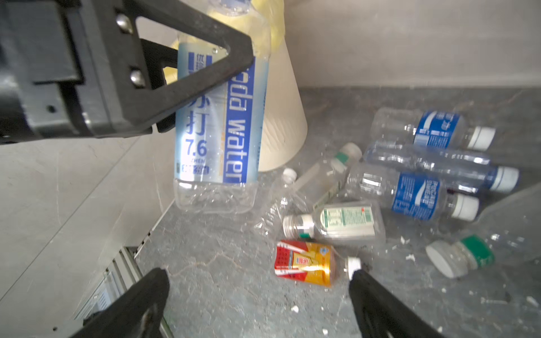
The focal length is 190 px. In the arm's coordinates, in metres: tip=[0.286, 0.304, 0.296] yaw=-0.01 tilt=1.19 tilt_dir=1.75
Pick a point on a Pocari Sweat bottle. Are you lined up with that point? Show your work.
Pocari Sweat bottle: pixel (414, 194)
Going straight down, the gripper lands at: (336, 314)
Error right in the picture ~ 0.150 m
Error up in the picture ~ 0.125 m
Picture right, in the arm's axes = (cos(yaw), sin(yaw)) = (cos(-0.01), sin(-0.01)) = (1.000, -0.010)
Picture up, in the arm's axes = (-sin(yaw), cos(yaw)) = (0.010, 1.000)
Move = error right * picture right + error up * picture up = 0.150 * (1.000, -0.010) + 0.125 * (0.010, 1.000) = (0.151, 0.123) m
Target = tip + move = (0.286, 0.304) + (0.151, 0.123) = (0.437, 0.427) m
Distance to move = sqrt(0.151**2 + 0.123**2) = 0.195 m
Lined up (within 0.02 m)? 0.195 >= 0.02, so no
